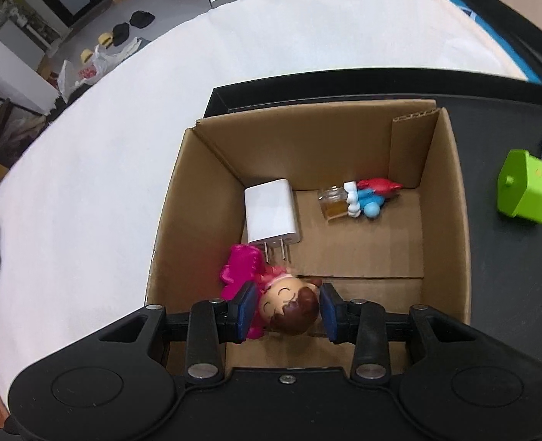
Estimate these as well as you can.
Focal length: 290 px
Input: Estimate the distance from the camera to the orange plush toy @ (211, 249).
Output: I don't see an orange plush toy.
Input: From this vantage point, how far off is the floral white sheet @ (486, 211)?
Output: The camera can't see the floral white sheet from here.
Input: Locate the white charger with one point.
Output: (270, 212)
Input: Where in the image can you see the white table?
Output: (88, 197)
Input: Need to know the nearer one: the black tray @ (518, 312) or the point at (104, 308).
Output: the black tray @ (518, 312)
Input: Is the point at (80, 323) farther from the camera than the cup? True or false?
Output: No cup in view, so I can't say.
